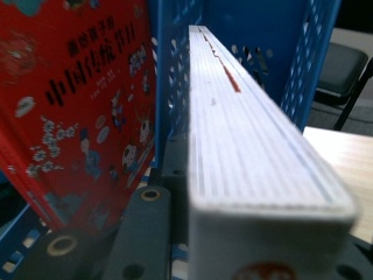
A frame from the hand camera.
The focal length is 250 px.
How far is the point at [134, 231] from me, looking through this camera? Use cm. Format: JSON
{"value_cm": 6.6}
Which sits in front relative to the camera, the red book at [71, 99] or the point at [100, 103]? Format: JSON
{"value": "red book at [71, 99]"}
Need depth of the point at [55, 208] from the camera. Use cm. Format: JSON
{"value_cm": 17.1}
